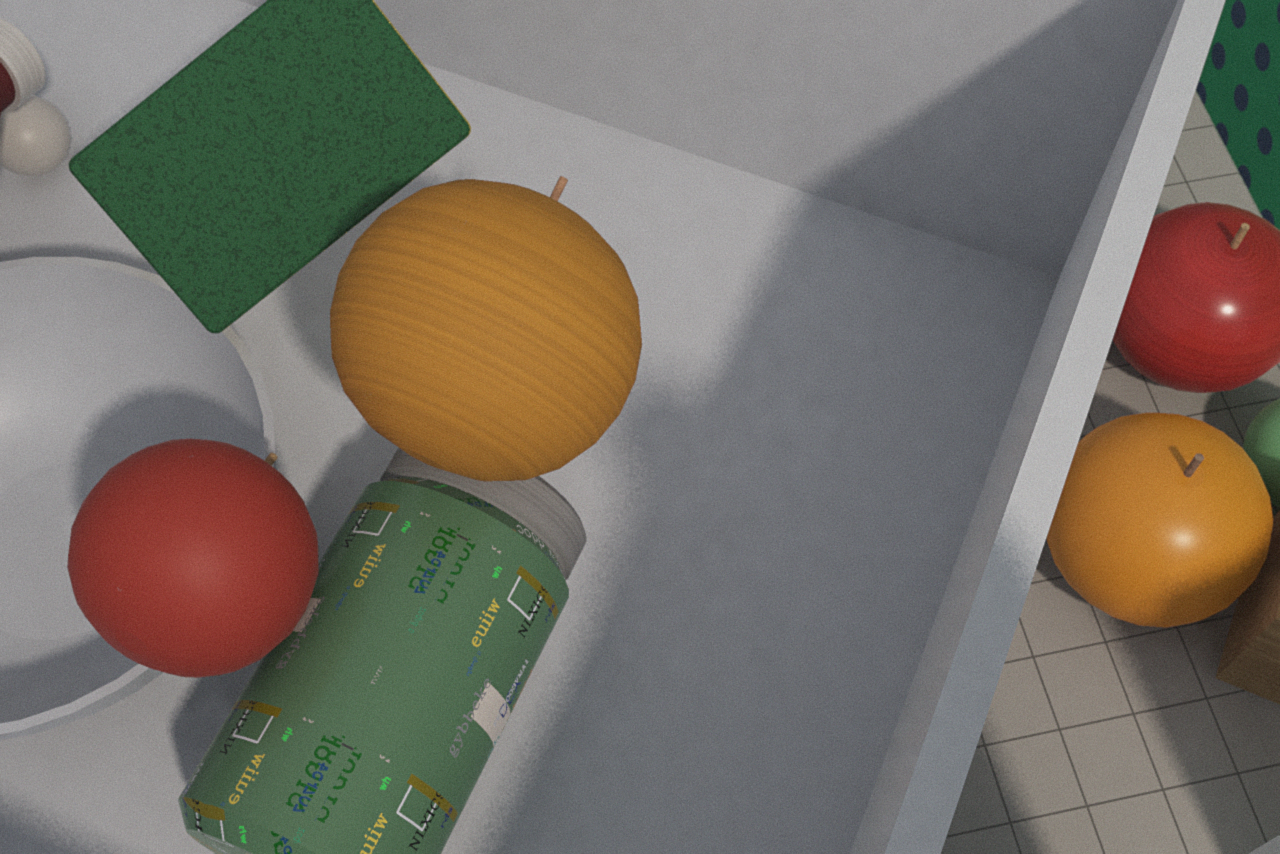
Is the jar seen at column 392, row 671 nearer the camera than point column 1009, row 42 is? Write 1 for yes and 0 for no.
Answer: 1
what is distance of point column 55, row 407 to the camera
(in centimeters)
Answer: 48.7 centimeters
depth from camera for the sponge seen at column 269, row 150
(in centimeters)
Answer: 41.8 centimeters
Checking: how far is point column 247, row 656 from my camera right now, in centimeters?
Answer: 36.7 centimeters
Depth check: which is nearer the camera, point column 193, row 297 or point column 1003, row 580?
Answer: Point column 1003, row 580
Depth estimate for point column 802, row 543, please. (in centimeters)
Answer: 47.3 centimeters
What's the depth to point column 737, row 345, in centimeters?
Answer: 51.0 centimeters
